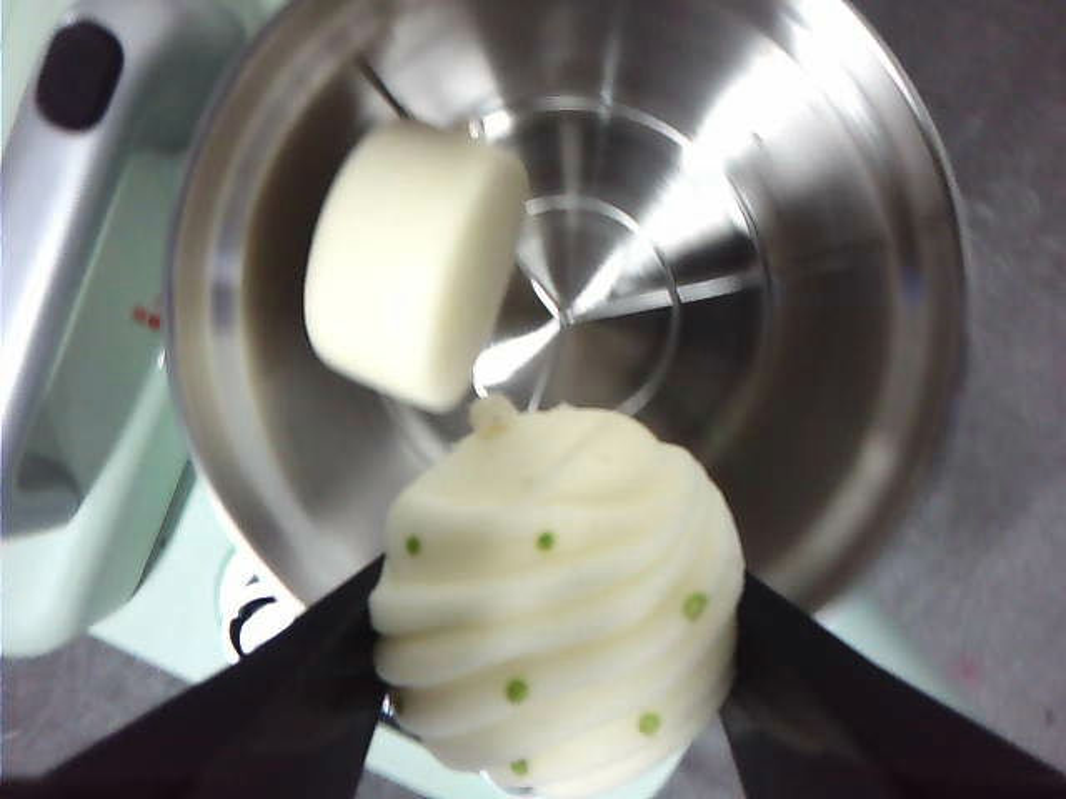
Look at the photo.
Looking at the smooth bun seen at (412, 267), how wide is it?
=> 4.4 centimeters
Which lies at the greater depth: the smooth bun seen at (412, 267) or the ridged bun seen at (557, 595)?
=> the smooth bun
